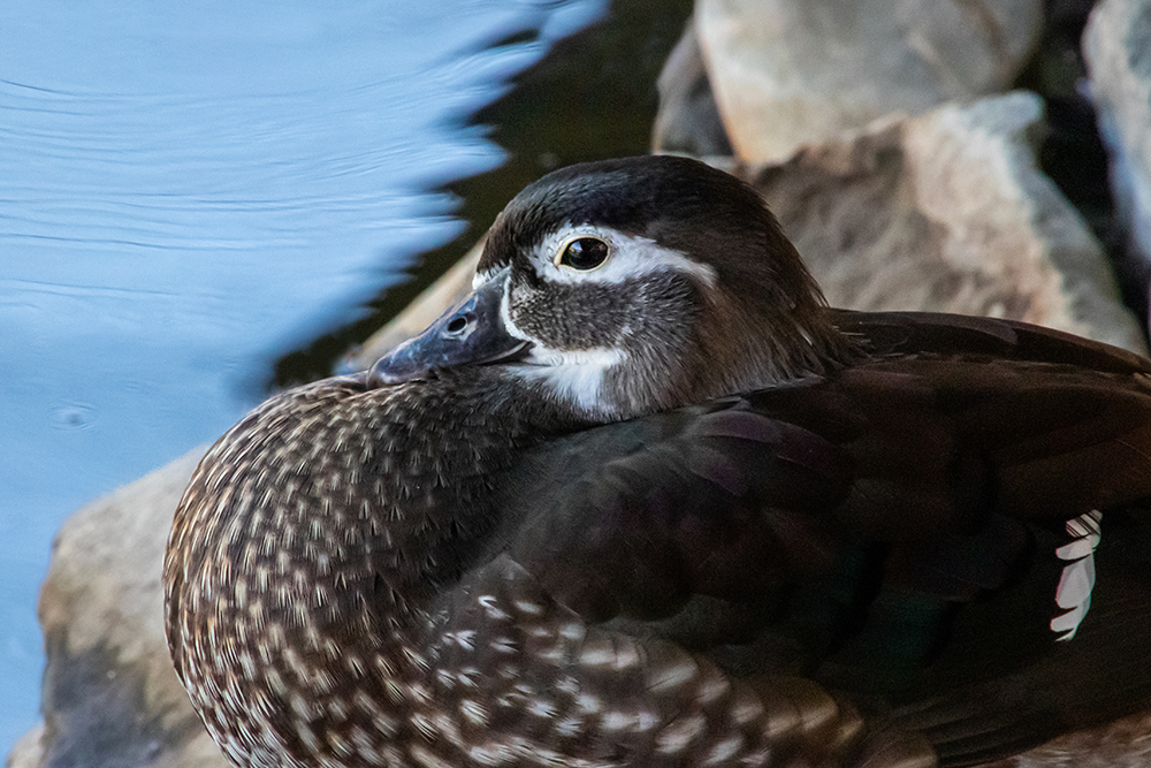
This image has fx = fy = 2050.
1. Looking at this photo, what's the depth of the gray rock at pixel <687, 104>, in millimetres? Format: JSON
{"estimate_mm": 614}
